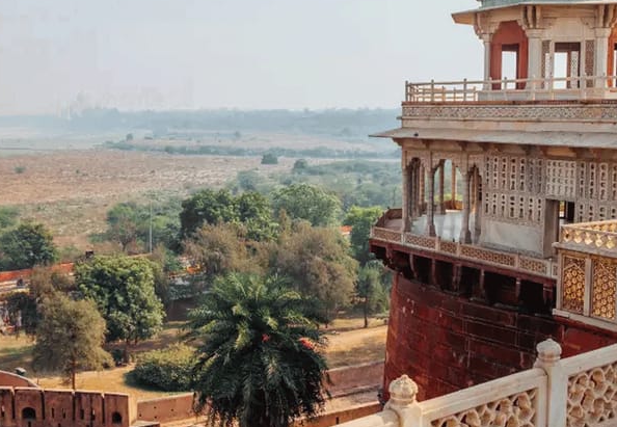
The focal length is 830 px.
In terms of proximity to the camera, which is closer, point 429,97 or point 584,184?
point 584,184

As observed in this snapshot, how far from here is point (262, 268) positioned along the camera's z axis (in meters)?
48.4

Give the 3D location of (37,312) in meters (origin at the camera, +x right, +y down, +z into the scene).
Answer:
(-12.70, 4.62, 39.26)

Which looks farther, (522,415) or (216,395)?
(216,395)

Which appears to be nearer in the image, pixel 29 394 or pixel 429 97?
pixel 429 97

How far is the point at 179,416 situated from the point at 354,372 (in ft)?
25.0

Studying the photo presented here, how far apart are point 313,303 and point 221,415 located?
24240 millimetres

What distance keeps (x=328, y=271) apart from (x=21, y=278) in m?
19.8

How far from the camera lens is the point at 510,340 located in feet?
54.7

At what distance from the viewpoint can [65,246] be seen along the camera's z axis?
2654 inches

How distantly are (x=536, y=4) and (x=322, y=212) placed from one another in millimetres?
54435

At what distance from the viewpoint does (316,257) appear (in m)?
46.5

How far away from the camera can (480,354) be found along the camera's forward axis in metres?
17.4

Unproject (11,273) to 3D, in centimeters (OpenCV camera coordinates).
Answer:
(-1883, 381, 5302)

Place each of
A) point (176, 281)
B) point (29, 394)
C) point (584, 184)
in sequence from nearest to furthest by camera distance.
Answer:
point (584, 184), point (29, 394), point (176, 281)

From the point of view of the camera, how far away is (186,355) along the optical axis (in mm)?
35890

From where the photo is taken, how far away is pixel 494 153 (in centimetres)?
1729

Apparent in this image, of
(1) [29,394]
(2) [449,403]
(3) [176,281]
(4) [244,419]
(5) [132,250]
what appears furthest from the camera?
(5) [132,250]

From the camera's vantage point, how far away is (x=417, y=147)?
63.8ft

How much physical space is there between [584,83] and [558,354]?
41.9 ft

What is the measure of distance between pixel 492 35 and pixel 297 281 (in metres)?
27.9

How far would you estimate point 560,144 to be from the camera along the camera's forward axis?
595 inches

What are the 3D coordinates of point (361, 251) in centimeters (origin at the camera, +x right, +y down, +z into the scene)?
(358, 256, 5547)
